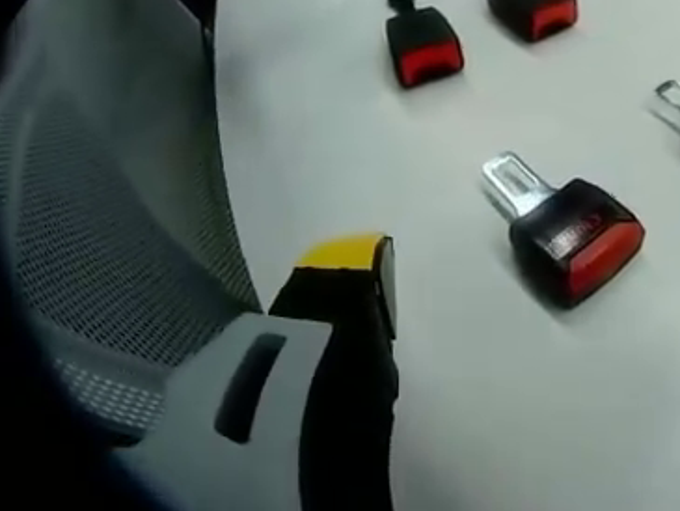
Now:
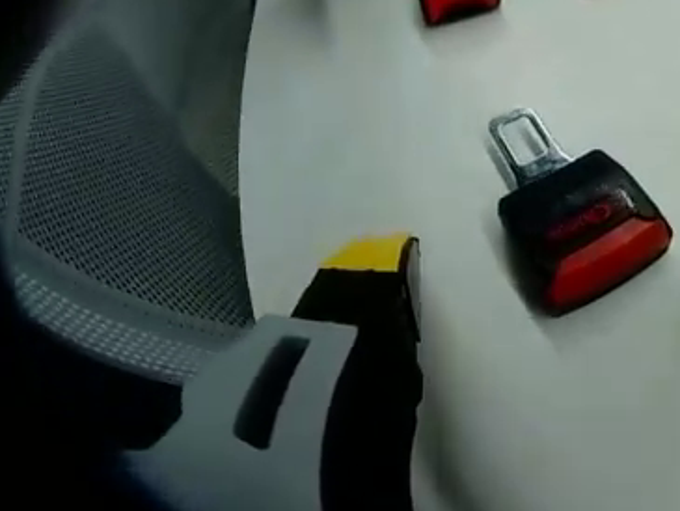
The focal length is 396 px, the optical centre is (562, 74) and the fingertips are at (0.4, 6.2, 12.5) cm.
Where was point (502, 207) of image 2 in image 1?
[512, 231]
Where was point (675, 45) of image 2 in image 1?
[615, 93]
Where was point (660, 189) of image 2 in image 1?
[625, 204]
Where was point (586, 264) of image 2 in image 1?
[589, 261]
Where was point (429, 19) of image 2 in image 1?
[403, 83]
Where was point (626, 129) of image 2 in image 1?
[590, 162]
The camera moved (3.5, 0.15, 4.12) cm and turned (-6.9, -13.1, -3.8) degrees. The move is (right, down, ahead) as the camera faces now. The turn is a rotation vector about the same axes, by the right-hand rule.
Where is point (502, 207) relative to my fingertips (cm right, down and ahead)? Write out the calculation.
Match in image 1: (512, 231)
Lens distortion: small
With the camera's turn undone = (512, 231) rotated by (6.9, 13.1, 3.8) degrees = (595, 177)
Disparity in x = 595 - 502 = 93 px
Pixels from centre = 595 - 562 = 33 px
Depth = (focal length × move right - pixels from centre × move ahead) / disparity = (396 × 3.5 - 33 × 4.12) / 93 = (1386 - 135.96) / 93 = 1250.04 / 93 = 13.4 cm
Right of the camera ≈ -2.2 cm
Down from the camera ≈ 4.8 cm
From the fingertips = (right, down, depth) - fingertips = (-2.2, 4.8, 13.4) - (0.4, 6.2, 12.5) = (-2.6, -1.4, 0.9) cm
Would closing now pinch that exact spot? maybe
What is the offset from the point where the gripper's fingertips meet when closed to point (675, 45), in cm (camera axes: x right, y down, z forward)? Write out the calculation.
Match in image 1: (615, 93)
Lens distortion: small
With the camera's turn undone = (615, 93) rotated by (6.9, 13.1, 3.8) degrees = (712, 52)
Disparity in x = 712 - 675 = 37 px
Pixels from centre = 712 - 562 = 150 px
Depth = (focal length × move right - pixels from centre × move ahead) / disparity = (396 × 3.5 - 150 × 4.12) / 37 = (1386 - 618) / 37 = 768 / 37 = 20.8 cm
Right of the camera ≈ 6.1 cm
Down from the camera ≈ -1.6 cm
From the fingertips = (right, down, depth) - fingertips = (6.1, -1.6, 20.8) - (0.4, 6.2, 12.5) = (5.7, -7.8, 8.3) cm
Would closing now pinch that exact spot? no
